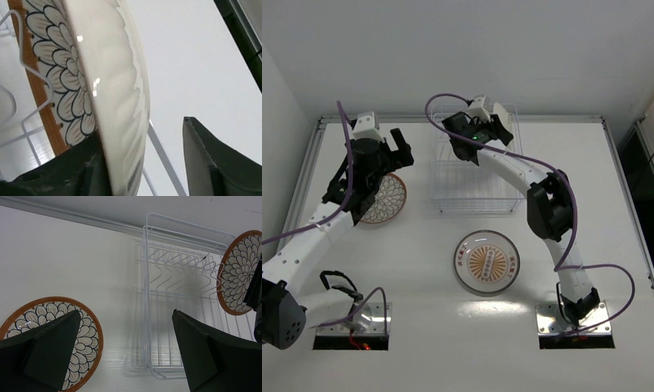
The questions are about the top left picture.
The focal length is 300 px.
Q: What distance is there between the upright plate seen at (83, 48) and the table seen at (173, 10) (metres)? Reply in plain English.
A: roughly 0.430 metres
Q: From the camera's point of view, is the upright plate seen at (83, 48) more than 0.04 metres away?
A: yep
Q: In this picture, how far from the camera is the table seen at (173, 10) (metres)? Reply in plain English.
A: Maybe 0.487 metres.
Q: Please give distance of point (18, 152) from point (235, 12). Use metres. Reply in plain English.
A: Approximately 0.645 metres.
Q: Looking at this photo, what's the depth of point (235, 12) (metres)? Reply in plain English.
A: Looks like 0.738 metres.
Q: Depth estimate for point (18, 152), please. Use metres. Reply in plain English.
A: Somewhere near 0.298 metres.
Q: From the camera's point of view, which is nearer: point (114, 167) or point (181, 0)? Reply in plain English.
A: Point (114, 167) is closer to the camera.
Q: how far away is point (176, 173) from the camera in this shot
Use metres. Reply in plain English.
A: Depth: 0.385 metres.
